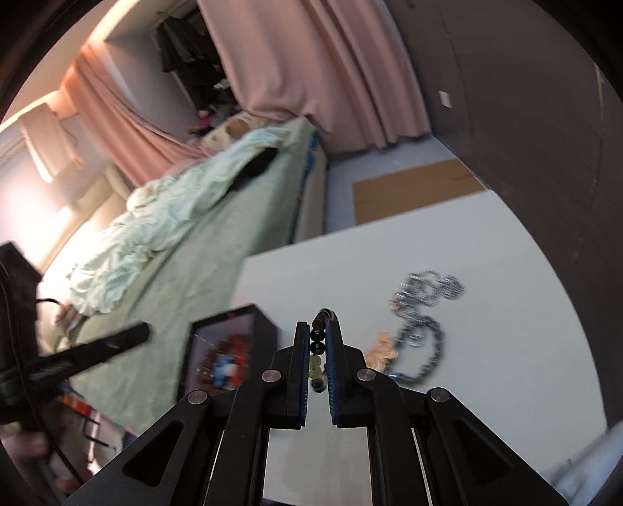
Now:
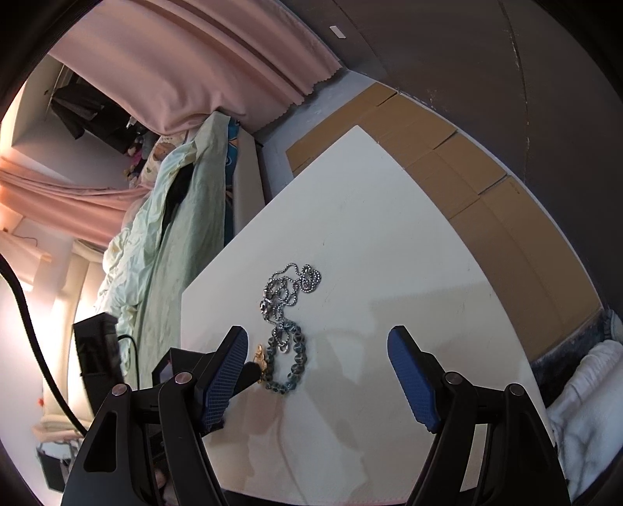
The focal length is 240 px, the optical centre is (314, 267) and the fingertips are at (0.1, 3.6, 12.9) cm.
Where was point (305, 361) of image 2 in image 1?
[442, 357]
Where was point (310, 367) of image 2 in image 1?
[447, 362]
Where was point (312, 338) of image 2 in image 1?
[452, 337]
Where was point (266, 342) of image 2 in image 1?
[394, 332]
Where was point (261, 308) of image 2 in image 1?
[391, 299]
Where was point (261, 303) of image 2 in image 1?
[394, 295]
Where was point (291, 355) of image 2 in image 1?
[426, 350]
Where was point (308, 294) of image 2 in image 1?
[450, 301]
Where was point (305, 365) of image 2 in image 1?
[441, 360]
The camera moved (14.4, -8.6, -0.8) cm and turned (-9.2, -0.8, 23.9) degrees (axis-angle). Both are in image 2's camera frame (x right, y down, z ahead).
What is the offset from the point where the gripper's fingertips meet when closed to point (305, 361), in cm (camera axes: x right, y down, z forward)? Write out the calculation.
Same point in image 1: (442, 357)
Lens distortion: too large to triangulate
Estimated depth ≈ 20.1 cm
Right of the camera ≈ -0.8 cm
Down from the camera ≈ 8.3 cm
From the fingertips = (right, down, depth) - fingertips = (-0.8, 8.3, 20.1) - (0.1, 3.6, 12.9) = (-0.9, 4.7, 7.2) cm
If I closed now, would that point be between the fingertips? no
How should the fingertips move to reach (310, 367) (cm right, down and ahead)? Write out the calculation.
Same point in image 1: (447, 362)
Lens distortion: too large to triangulate
Estimated depth ≈ 19.6 cm
Right of the camera ≈ -0.4 cm
Down from the camera ≈ 8.6 cm
From the fingertips = (right, down, depth) - fingertips = (-0.4, 8.6, 19.6) - (0.1, 3.6, 12.9) = (-0.5, 5.0, 6.7) cm
If I closed now, would that point be between the fingertips? no
